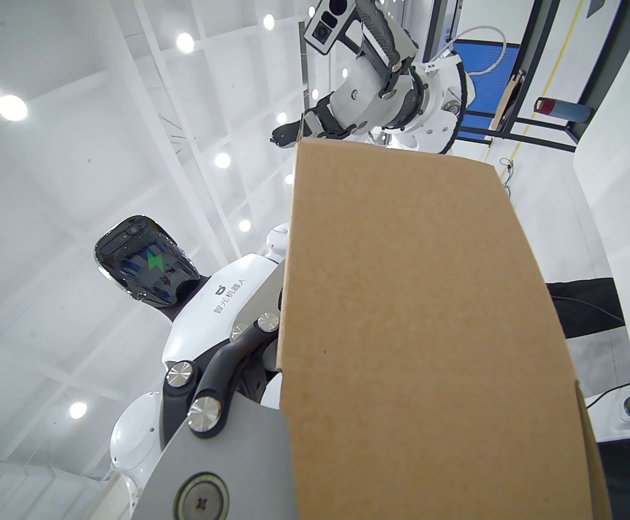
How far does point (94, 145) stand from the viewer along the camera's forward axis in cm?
291.6

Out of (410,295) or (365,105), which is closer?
(410,295)

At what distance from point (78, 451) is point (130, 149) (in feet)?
16.883

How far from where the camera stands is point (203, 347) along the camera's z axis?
37.3 cm

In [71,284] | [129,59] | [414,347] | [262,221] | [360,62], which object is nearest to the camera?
[414,347]

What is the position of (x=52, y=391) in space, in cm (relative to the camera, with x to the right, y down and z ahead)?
(-381.7, 216.2, 325.7)

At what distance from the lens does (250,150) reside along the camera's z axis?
14.532 ft

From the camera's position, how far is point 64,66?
2436mm

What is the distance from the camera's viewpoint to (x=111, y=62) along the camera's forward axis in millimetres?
2659

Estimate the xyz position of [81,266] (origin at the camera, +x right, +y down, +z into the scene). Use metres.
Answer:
(-3.120, 0.236, 3.196)

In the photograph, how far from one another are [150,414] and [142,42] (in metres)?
4.267

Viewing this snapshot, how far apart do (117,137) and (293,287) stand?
4178mm

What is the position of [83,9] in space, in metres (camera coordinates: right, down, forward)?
(-2.525, -2.759, 2.325)

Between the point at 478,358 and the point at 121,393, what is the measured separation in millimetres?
5633

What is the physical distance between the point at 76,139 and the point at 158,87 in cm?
124.1

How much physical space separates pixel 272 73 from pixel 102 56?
101.68 inches

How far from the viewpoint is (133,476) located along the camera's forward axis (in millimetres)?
295

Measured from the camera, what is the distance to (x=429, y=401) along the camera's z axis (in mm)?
52

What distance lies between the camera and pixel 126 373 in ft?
12.927

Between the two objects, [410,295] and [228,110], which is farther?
[228,110]

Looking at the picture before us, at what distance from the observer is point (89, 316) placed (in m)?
3.422

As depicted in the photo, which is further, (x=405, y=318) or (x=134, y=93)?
(x=134, y=93)

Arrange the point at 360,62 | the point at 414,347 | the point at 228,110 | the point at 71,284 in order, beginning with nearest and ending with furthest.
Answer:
the point at 414,347
the point at 360,62
the point at 71,284
the point at 228,110
